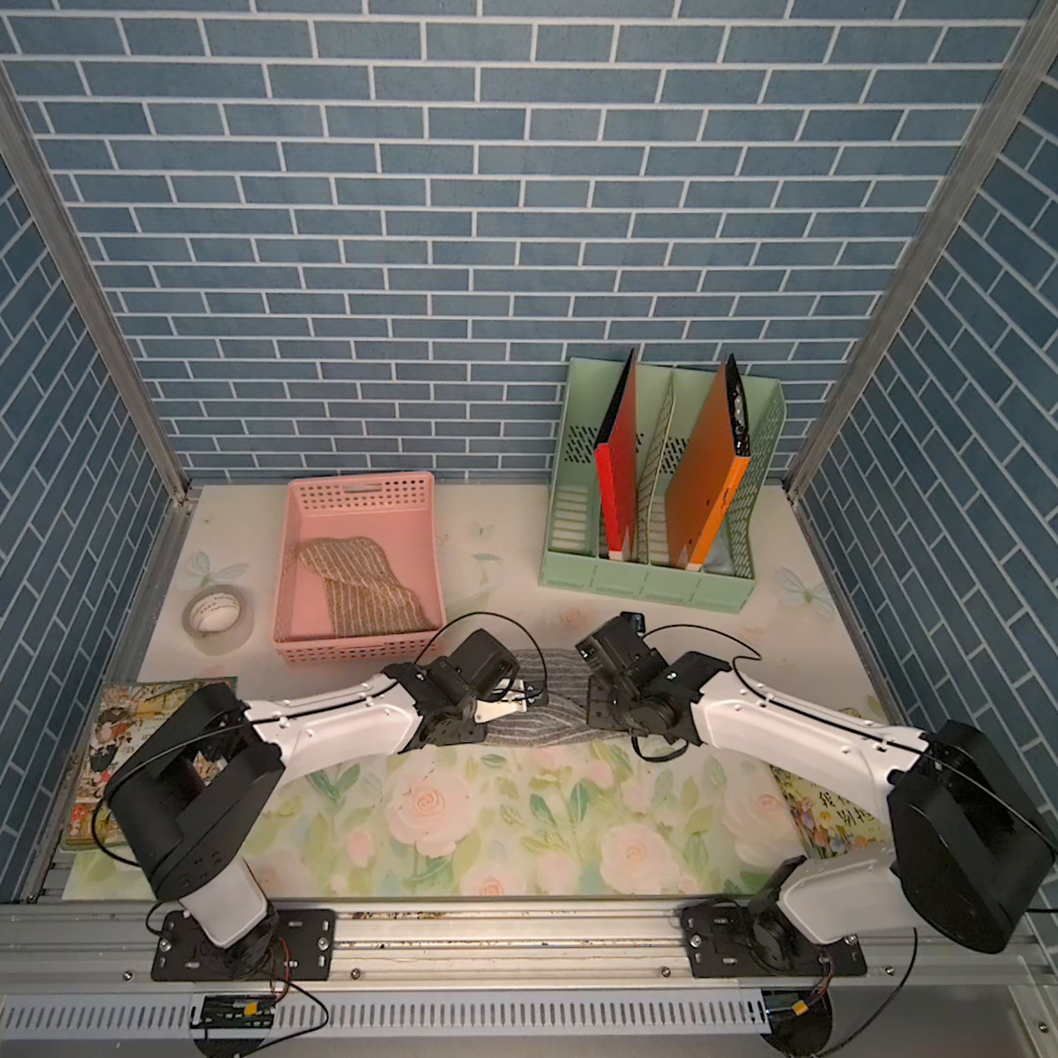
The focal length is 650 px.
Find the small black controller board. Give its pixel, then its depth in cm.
(214, 1009), 72.6 cm
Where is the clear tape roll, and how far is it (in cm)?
(218, 616), 103.7 cm
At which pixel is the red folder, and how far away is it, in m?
(619, 455), 0.889 m
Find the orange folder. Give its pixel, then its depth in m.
(710, 472), 0.848 m
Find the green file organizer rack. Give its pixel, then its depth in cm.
(574, 556), 102.8 cm
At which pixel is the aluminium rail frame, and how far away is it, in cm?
(419, 979), 74.5 cm
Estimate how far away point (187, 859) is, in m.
0.436
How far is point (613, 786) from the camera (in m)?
0.873
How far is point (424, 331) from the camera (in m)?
1.022
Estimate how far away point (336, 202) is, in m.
0.874
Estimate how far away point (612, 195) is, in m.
0.862
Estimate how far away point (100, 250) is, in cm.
92.5
